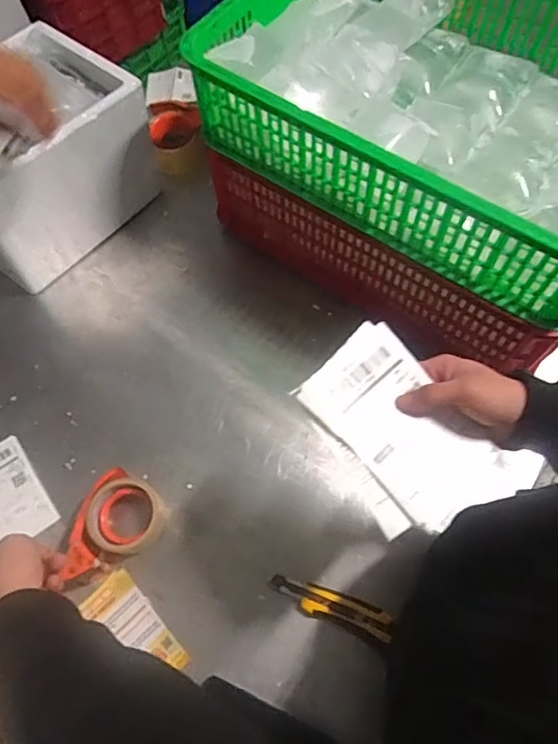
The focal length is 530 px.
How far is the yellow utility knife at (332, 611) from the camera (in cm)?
67.0
